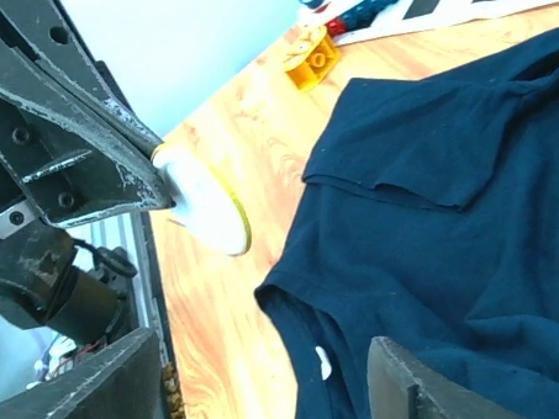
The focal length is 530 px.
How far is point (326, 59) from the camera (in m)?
0.550
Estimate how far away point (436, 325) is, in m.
0.295
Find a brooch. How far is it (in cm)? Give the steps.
Position in the image: (207, 202)
Edge pixels: (155, 153), (242, 254)
Size in pixels = sqrt((242 - 155)^2 + (254 - 153)^2) = 133 px
Actual size: about 4.2 cm
Distance from the camera = focal length * actual size / size in pixels = 530 * 4.2 / 133 = 16.7 cm
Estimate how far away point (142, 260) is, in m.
0.569
